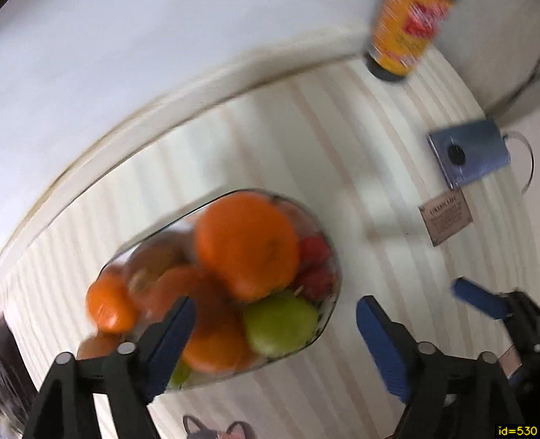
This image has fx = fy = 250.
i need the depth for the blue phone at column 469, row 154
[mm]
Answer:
228
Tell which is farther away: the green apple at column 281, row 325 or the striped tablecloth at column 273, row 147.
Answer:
striped tablecloth
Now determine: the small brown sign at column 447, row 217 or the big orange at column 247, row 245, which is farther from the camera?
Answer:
small brown sign
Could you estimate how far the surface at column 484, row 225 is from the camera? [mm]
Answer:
224
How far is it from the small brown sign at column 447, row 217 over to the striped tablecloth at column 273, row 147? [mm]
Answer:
216
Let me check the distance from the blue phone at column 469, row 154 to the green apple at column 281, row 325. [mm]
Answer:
304
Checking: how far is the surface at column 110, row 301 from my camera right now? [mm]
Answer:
191
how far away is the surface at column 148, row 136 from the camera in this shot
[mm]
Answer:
247
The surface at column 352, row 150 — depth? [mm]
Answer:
244
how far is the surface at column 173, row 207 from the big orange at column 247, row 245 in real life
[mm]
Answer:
130
